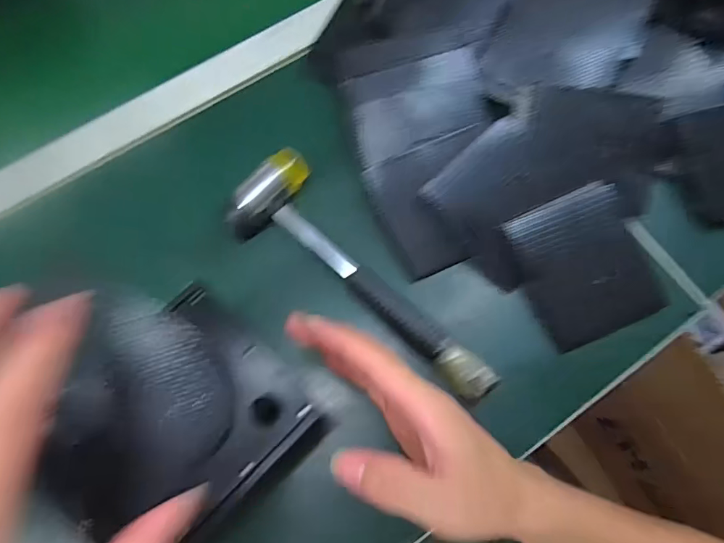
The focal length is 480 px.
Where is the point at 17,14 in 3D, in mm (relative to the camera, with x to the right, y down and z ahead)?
(-405, -302, 556)

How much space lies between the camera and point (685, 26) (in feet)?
1.443

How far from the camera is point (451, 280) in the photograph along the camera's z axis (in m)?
0.391

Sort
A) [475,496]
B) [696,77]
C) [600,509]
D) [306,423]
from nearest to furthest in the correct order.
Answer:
[475,496], [306,423], [600,509], [696,77]

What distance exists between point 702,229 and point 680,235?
0.071ft

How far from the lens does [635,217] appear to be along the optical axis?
0.404m

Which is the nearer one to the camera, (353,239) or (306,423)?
(306,423)

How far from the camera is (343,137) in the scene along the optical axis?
41.7cm

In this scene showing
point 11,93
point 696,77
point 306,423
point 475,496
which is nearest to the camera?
point 475,496

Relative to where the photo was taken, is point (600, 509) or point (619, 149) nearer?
point (600, 509)

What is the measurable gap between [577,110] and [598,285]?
153mm

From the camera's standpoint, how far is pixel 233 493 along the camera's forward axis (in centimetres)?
27.2

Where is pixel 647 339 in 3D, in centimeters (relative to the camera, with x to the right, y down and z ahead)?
(22.8, 5.4, 38.2)

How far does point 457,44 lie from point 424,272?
221 mm

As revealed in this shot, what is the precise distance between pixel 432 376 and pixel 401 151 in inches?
7.42

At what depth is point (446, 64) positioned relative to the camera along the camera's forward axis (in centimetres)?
43.5

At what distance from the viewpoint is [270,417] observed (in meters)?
0.287

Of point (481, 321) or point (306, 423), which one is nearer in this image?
point (306, 423)

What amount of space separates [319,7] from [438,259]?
10.90 inches

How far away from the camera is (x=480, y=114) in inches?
16.31

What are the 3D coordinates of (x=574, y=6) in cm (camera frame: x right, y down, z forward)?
(19.5, -24.3, 44.3)

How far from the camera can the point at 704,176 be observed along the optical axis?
0.409m

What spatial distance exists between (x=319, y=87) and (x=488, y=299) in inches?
9.57
